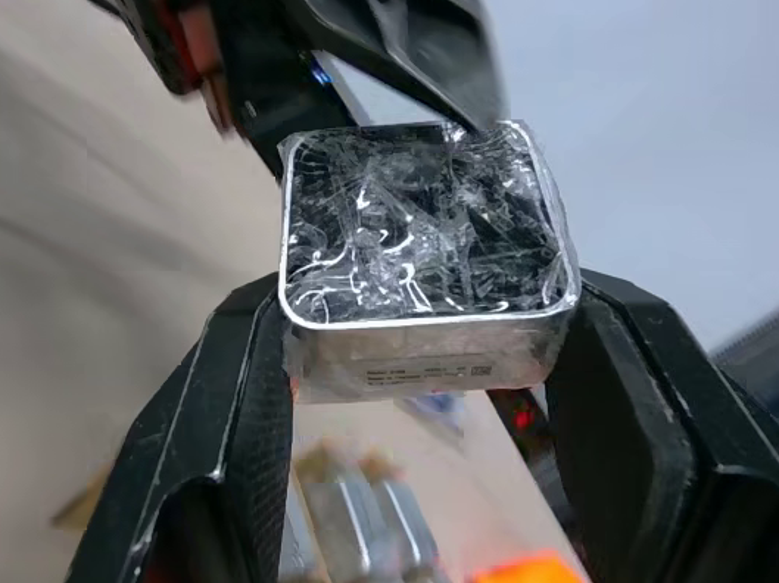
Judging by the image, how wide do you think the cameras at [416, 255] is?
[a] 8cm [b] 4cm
[b] 4cm

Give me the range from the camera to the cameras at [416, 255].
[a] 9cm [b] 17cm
[a] 9cm

